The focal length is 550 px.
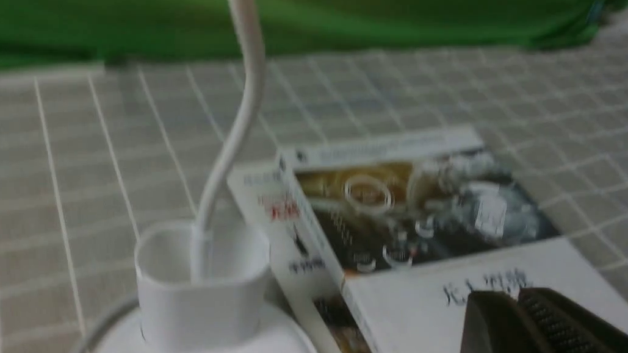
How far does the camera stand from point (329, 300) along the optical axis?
0.38 metres

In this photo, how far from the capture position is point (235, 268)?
0.32 m

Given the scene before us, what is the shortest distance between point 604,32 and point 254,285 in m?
0.75

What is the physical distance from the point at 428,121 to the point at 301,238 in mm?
224

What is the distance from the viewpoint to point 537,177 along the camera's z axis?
529mm

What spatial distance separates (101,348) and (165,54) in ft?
1.18

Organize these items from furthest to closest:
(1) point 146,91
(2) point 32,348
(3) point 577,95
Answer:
1. (3) point 577,95
2. (1) point 146,91
3. (2) point 32,348

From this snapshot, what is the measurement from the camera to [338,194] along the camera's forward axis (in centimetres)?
41.4

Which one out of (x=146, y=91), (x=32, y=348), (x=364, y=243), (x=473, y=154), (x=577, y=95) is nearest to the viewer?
(x=32, y=348)

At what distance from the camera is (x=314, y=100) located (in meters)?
0.57

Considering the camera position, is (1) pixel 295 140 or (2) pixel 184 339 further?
(1) pixel 295 140

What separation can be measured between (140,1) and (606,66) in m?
0.59

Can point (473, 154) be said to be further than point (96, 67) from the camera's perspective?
No

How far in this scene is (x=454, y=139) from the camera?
1.605 ft

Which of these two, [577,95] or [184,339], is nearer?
[184,339]

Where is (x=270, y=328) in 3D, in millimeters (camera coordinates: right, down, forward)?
(-27, 93, 332)

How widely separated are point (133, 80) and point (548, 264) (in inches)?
16.07

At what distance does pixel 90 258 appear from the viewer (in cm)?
38.2

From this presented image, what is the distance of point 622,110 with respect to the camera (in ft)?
2.15

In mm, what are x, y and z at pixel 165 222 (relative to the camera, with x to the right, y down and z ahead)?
(-113, 35, 416)

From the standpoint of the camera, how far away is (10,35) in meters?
0.52

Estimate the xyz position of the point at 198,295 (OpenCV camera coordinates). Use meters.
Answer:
(-0.060, 0.062, 0.284)

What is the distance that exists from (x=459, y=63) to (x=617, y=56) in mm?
257
